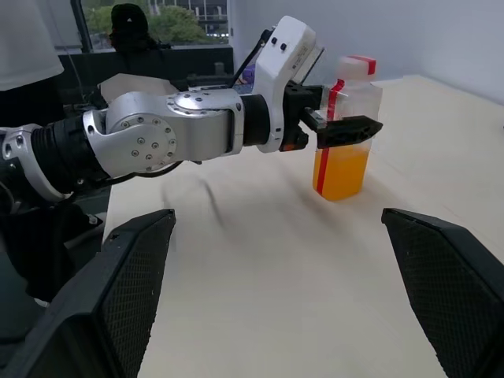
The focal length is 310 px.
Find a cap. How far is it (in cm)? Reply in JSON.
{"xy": [354, 67], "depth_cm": 32.1}
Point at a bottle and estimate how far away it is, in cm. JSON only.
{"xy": [340, 165], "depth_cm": 36.7}
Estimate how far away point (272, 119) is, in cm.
30.0
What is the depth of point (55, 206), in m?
0.286
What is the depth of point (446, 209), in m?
0.363
